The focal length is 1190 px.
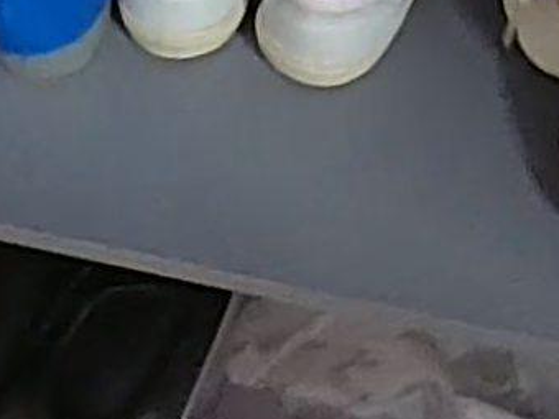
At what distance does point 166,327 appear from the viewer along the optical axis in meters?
0.836

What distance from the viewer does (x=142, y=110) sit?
53.8 centimetres

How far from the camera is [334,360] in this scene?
30.55 inches

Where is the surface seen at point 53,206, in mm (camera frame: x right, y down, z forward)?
(-104, -1, 542)

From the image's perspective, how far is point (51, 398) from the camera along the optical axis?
815 millimetres

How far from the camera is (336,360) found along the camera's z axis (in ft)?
2.548

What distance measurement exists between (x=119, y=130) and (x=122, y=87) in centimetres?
2.0

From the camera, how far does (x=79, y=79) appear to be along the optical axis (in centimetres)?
53.5

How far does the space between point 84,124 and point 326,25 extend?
0.434 feet

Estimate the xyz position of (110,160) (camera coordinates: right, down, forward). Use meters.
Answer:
(-0.078, -0.023, 0.541)

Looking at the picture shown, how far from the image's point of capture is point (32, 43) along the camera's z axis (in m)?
0.480

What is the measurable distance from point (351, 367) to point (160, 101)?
0.301m

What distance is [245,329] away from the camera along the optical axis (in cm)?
78.0

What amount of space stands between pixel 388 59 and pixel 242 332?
0.306 metres

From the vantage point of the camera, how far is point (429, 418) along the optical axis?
81.3 cm

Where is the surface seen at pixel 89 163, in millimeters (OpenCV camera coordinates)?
(-88, -21, 541)

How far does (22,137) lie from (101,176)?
0.040m
